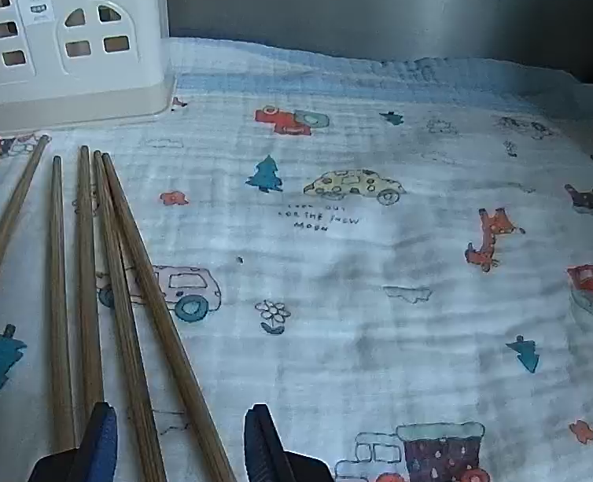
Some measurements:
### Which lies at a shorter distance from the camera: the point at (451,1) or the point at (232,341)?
point at (232,341)

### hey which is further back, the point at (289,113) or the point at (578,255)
point at (289,113)

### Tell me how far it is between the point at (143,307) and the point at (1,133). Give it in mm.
179

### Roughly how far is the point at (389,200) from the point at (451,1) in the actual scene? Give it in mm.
229

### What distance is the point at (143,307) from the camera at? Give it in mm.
181

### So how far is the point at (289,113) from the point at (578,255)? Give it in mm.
192

